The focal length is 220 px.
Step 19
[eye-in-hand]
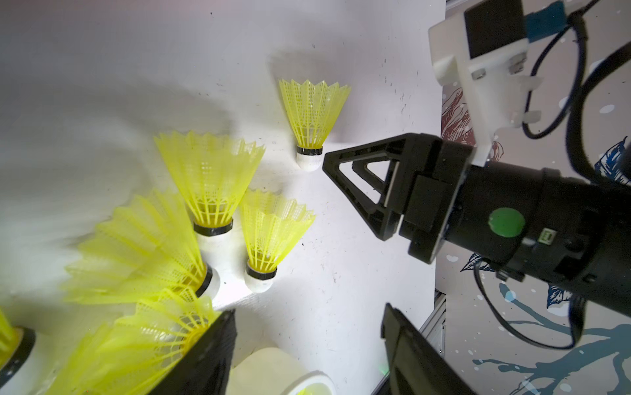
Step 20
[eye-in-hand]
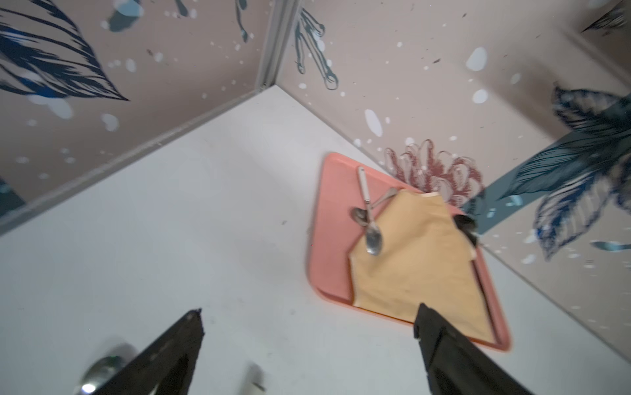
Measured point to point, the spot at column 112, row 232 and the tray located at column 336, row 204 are 30.4 cm apart.
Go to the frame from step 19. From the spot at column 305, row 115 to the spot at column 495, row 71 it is 13.1 cm.
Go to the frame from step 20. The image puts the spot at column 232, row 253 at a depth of 28.1 cm.
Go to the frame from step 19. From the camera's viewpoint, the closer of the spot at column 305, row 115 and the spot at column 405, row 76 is the spot at column 305, row 115.
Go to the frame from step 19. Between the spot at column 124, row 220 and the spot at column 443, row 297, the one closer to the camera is the spot at column 124, row 220.
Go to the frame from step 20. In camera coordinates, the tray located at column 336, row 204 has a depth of 39.3 cm.
